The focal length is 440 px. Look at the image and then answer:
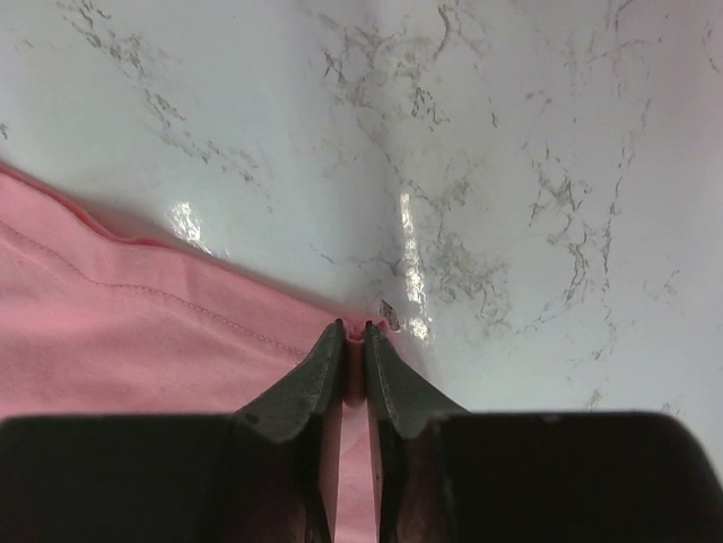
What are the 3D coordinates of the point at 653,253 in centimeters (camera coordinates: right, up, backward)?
(10.6, 0.7, -15.7)

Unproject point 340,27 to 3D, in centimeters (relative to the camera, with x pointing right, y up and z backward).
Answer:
(-0.6, 7.3, -13.0)

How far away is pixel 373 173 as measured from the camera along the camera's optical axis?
5.70 inches

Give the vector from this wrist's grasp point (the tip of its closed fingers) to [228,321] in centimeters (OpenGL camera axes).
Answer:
(-4.4, 0.3, -0.6)

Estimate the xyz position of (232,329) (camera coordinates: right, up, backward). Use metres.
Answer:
(-0.045, -0.020, -0.156)

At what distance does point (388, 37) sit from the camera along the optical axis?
0.432 ft

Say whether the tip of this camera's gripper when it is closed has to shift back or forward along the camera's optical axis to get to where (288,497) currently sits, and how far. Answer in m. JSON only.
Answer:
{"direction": "back", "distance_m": 0.094}

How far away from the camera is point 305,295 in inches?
6.21

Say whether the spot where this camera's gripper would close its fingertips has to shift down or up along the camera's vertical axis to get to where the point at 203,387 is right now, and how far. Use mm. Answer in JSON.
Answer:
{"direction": "down", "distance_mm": 22}

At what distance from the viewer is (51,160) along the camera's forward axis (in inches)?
5.50

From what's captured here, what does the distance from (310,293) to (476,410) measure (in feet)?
0.270

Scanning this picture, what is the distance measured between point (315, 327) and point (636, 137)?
125mm

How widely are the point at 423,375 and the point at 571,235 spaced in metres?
0.074

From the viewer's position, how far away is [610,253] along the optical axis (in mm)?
157

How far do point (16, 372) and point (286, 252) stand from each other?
0.354 ft

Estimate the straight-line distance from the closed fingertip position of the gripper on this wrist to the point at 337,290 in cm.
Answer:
1.8

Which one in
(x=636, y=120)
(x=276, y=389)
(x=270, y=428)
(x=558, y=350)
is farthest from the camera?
(x=558, y=350)

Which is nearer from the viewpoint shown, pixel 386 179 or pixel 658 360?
pixel 386 179

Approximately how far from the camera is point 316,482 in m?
0.076

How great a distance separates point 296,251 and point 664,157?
128 millimetres

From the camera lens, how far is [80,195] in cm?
14.4

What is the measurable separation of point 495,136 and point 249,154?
3.13 inches

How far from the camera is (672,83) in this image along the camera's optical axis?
0.455 ft

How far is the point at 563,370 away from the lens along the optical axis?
0.564 feet

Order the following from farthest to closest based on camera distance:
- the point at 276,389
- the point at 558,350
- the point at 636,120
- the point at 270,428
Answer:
the point at 558,350 → the point at 636,120 → the point at 276,389 → the point at 270,428
